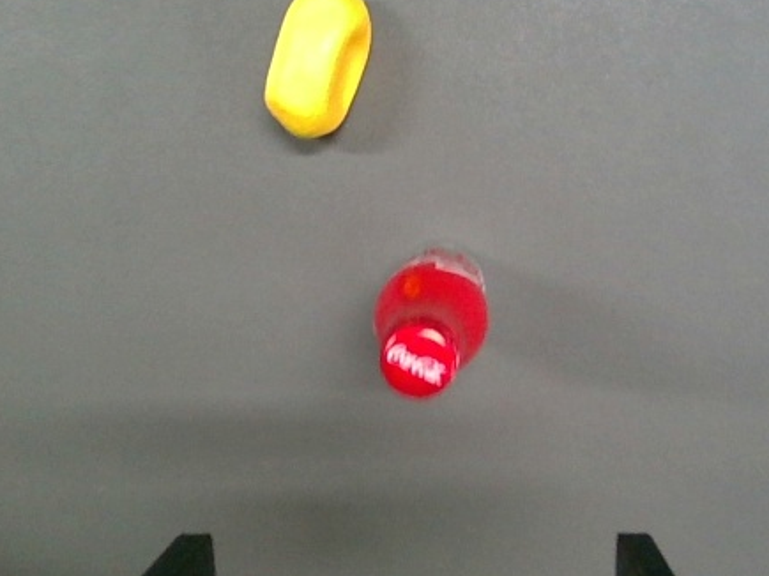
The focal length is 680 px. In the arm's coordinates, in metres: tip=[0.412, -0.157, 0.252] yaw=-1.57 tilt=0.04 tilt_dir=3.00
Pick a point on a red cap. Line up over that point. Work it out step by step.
Red cap: at (419, 352)
Where the gripper would land: (438, 329)
Offset right in the picture ≈ -0.001 m
Offset up in the picture ≈ 0.027 m, after correcting for the viewing angle (in raw pixels, the point is below the landing spot)
Picture right, in the arm's axes = (cos(yaw), sin(yaw)) = (cos(-1.57), sin(-1.57)) = (0.001, -1.000)
Picture up, in the arm's axes = (-sin(yaw), cos(yaw)) = (1.000, 0.001)
Move = offset right * picture right + offset up * picture up = -0.001 * (0.001, -1.000) + 0.027 * (1.000, 0.001) = (0.027, 0.001) m
Goal = tip + move = (0.412, -0.157) + (0.027, 0.001) = (0.439, -0.156) m
Length of the move = sqrt(0.027^2 + 0.001^2) = 0.027 m
Lined up before the move (within 0.02 m)? 0.027 >= 0.02, so no
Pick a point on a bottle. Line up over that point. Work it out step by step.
Bottle: at (432, 308)
Where the gripper would land: (438, 329)
Offset right in the picture ≈ 0.003 m
Offset up in the picture ≈ 0.038 m
Picture right, in the arm's axes = (cos(yaw), sin(yaw)) = (cos(-1.57), sin(-1.57)) = (0.001, -1.000)
Picture up, in the arm's axes = (-sin(yaw), cos(yaw)) = (1.000, 0.001)
Move = offset right * picture right + offset up * picture up = 0.003 * (0.001, -1.000) + 0.038 * (1.000, 0.001) = (0.038, -0.003) m
Goal = tip + move = (0.412, -0.157) + (0.038, -0.003) = (0.450, -0.160) m
Length of the move = sqrt(0.038^2 + (-0.003)^2) = 0.038 m
Lined up before the move (within 0.02 m)? 0.038 >= 0.02, so no
